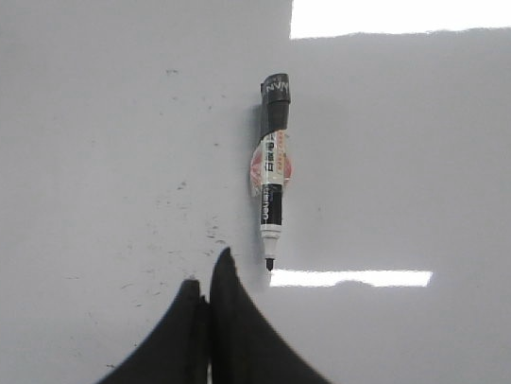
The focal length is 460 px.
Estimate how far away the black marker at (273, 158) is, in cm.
32.7
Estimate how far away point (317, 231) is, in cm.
34.0
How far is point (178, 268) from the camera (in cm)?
34.0
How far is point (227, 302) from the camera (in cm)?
10.4
